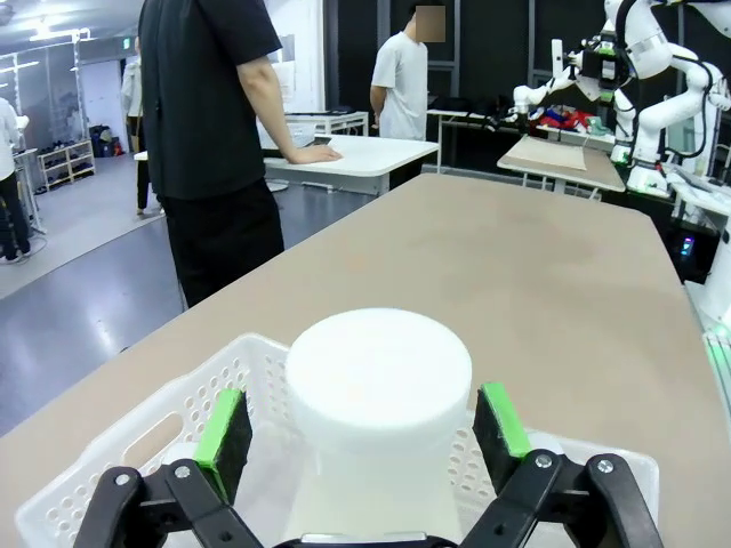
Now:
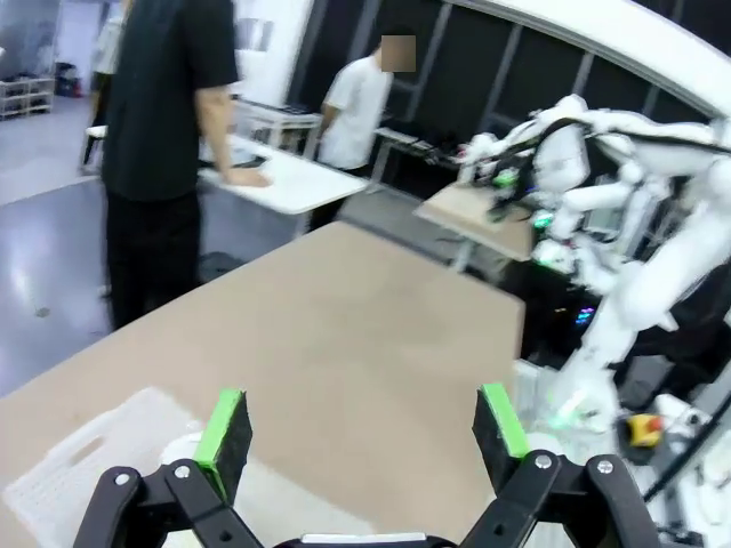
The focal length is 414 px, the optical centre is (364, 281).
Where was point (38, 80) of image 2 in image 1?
[74, 146]
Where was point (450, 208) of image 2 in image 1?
[527, 157]
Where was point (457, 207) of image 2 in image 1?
[533, 155]
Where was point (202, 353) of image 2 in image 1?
[310, 308]
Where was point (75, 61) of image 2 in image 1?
[108, 121]
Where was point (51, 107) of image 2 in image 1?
[95, 169]
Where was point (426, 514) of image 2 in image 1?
[664, 445]
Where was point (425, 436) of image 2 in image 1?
[622, 352]
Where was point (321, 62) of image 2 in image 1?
[352, 61]
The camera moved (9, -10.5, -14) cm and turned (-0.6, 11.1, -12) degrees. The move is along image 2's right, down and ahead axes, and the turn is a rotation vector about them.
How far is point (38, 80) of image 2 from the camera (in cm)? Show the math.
Match in image 1: (74, 146)
Lens distortion: too large to triangulate
Depth: about 442.1 cm
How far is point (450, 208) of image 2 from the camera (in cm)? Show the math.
Match in image 1: (527, 157)
Lens distortion: too large to triangulate
Depth: about 217.7 cm
